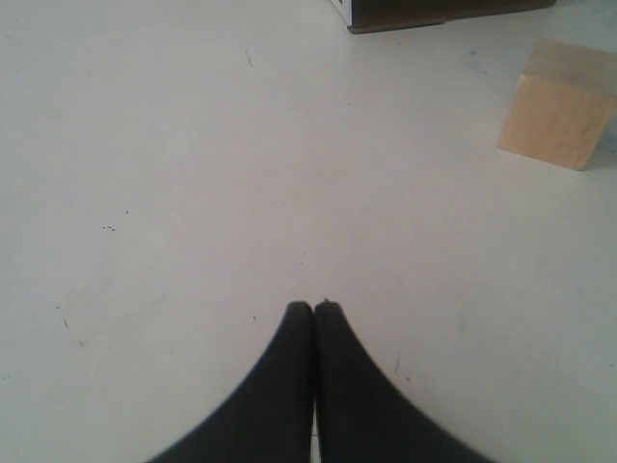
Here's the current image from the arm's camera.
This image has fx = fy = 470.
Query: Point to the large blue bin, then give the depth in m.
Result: I can't tell, because I don't see any large blue bin.
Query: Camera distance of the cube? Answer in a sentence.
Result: The estimated depth of the cube from the camera is 0.299 m.
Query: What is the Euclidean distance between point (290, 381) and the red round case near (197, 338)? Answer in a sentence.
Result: I can't see the red round case here.
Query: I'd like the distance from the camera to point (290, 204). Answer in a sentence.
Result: In this image, the depth of point (290, 204) is roughly 0.293 m.
